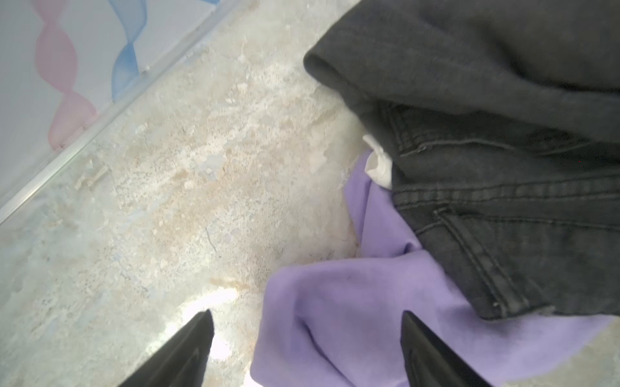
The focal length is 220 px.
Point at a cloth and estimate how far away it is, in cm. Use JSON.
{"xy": [354, 291], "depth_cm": 11.9}
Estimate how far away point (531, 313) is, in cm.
10.2
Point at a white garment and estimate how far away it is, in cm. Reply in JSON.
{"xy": [377, 168], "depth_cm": 14.7}
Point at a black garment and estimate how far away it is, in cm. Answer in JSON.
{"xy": [481, 86], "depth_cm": 11.0}
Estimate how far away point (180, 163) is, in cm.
17.1
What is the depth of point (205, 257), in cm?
16.3
